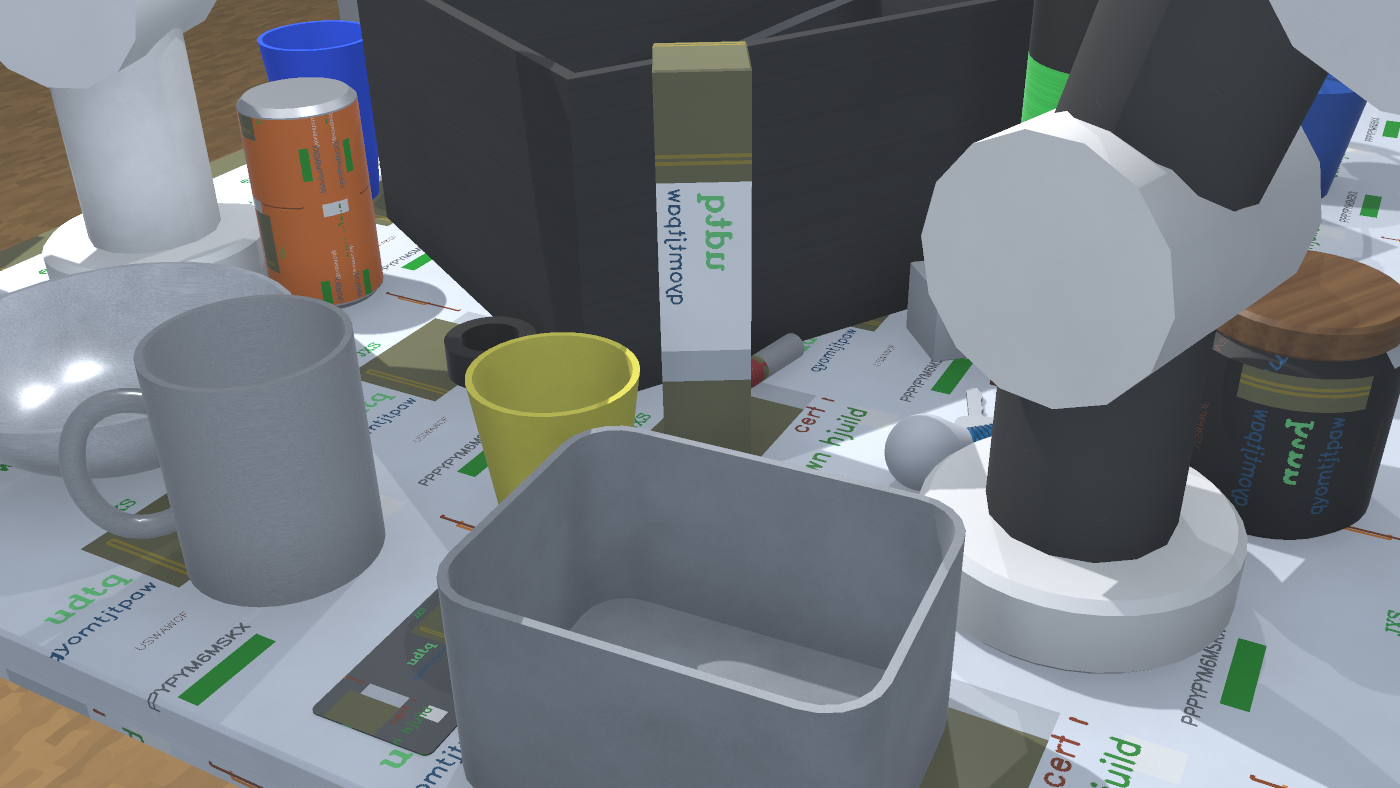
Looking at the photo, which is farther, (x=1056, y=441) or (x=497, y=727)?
(x=1056, y=441)

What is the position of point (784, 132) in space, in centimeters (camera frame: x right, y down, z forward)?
(4.3, -13.2, 68.4)

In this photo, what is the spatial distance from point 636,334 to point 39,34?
35.0 cm

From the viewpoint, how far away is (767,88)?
0.667m

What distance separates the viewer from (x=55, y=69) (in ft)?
2.346

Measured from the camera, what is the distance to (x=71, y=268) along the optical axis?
2.527 feet

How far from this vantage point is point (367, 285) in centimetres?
79.9

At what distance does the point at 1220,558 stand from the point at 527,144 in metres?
0.372

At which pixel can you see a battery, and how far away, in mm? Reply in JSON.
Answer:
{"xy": [775, 357], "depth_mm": 711}

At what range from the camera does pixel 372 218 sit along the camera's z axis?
31.29 inches

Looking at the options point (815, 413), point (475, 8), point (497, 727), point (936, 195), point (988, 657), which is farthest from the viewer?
point (475, 8)

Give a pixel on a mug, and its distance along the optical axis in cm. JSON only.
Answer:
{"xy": [249, 449], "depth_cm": 51.9}

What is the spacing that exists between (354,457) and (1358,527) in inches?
16.99

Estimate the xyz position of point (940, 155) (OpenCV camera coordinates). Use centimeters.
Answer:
(13.2, -13.1, 74.7)

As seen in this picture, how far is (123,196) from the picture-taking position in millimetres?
766

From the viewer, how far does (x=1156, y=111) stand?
42.2 cm

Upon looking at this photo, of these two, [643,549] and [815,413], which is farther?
[815,413]

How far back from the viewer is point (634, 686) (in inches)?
15.95

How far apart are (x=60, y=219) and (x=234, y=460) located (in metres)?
2.578
